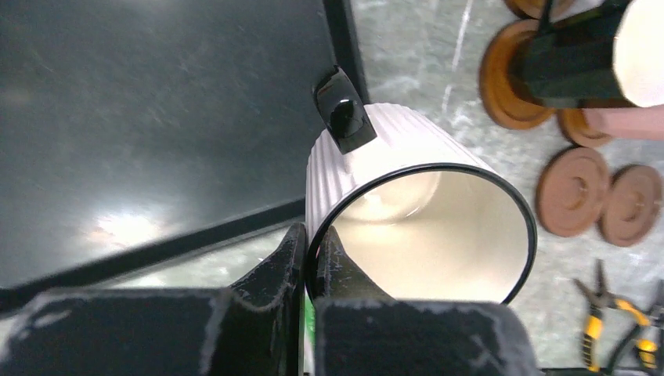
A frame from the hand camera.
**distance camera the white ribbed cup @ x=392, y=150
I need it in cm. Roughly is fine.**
12 cm.

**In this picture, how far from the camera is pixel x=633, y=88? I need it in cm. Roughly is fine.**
24 cm.

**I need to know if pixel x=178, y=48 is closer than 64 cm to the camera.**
Yes.

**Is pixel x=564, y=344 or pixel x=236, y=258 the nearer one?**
Pixel x=236, y=258.

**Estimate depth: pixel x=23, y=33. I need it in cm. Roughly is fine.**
23 cm.

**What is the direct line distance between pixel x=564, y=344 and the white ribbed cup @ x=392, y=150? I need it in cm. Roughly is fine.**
51 cm.

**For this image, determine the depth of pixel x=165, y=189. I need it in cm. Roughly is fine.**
27 cm.

